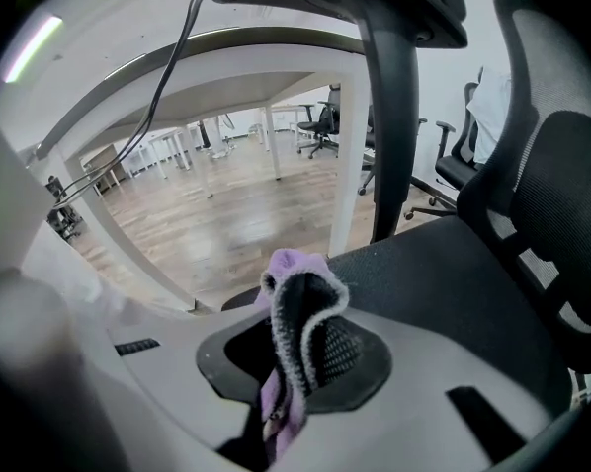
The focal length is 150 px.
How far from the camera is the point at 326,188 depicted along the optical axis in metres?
1.27

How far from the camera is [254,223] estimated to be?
98.2 centimetres

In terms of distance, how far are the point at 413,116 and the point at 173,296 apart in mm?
777

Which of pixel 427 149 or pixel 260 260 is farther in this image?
pixel 427 149

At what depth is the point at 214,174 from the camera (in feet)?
5.77

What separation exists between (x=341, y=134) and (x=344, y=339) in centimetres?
43.4

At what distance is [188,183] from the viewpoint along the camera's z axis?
1671 millimetres

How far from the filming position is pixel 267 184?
1394 millimetres

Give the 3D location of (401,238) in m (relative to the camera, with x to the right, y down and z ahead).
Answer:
(0.138, 0.005, 0.168)

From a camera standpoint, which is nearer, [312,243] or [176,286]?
[176,286]

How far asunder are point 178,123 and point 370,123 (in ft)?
5.56

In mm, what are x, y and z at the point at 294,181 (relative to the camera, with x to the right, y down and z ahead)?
(-17, -542, 1400)

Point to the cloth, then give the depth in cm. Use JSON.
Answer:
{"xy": [297, 312], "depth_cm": 8.8}

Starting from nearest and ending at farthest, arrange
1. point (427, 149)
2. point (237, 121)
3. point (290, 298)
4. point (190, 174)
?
point (290, 298) → point (427, 149) → point (190, 174) → point (237, 121)

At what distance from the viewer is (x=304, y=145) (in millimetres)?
2179

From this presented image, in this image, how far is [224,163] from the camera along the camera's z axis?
2.06m

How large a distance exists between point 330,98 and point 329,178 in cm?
157.9

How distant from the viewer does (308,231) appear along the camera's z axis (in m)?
0.90
